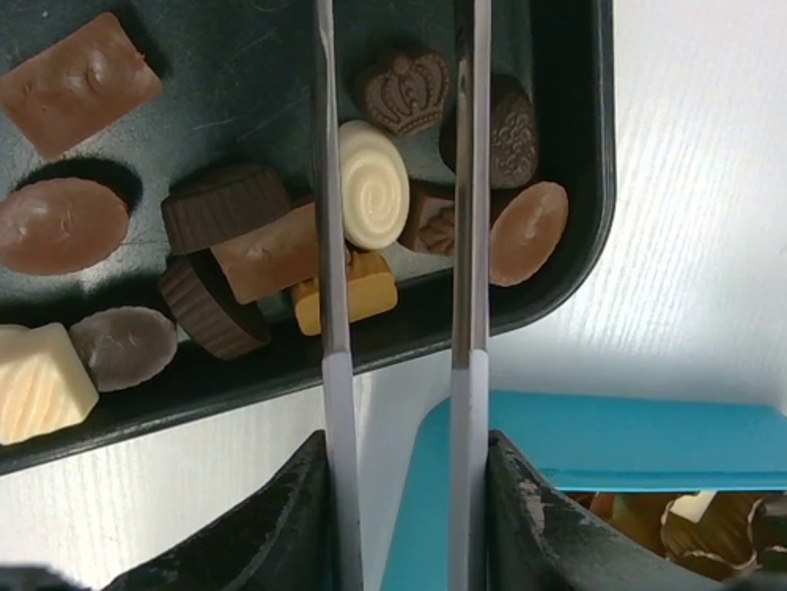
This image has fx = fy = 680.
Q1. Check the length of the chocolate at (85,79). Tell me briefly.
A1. In the real world, the longest dimension of the chocolate at (85,79) is about 3.5 cm.

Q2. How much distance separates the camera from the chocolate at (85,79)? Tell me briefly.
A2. The depth of the chocolate at (85,79) is 16.5 cm.

